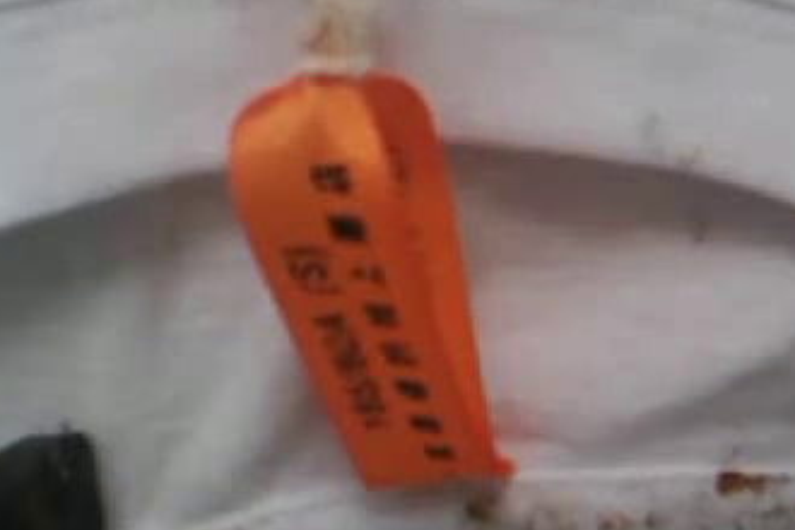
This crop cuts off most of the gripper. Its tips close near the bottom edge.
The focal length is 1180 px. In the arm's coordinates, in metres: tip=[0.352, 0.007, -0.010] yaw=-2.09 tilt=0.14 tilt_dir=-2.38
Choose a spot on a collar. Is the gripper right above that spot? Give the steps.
Collar: pixel (752, 44)
Going straight down, the gripper lands at: (558, 464)
Error right in the picture ~ 0.019 m
Error up in the picture ~ 0.045 m
Picture right, in the arm's axes = (cos(yaw), sin(yaw)) = (cos(-2.09), sin(-2.09)) = (-0.496, -0.868)
Picture up, in the arm's axes = (-sin(yaw), cos(yaw)) = (0.868, -0.496)
Move = error right * picture right + error up * picture up = 0.019 * (-0.496, -0.868) + 0.045 * (0.868, -0.496) = (0.030, -0.039) m
Target = tip + move = (0.352, 0.007) + (0.030, -0.039) = (0.382, -0.032) m
Length of the move = sqrt(0.030**2 + (-0.039)**2) = 0.049 m
Lined up (within 0.02 m)? 0.049 >= 0.02, so no
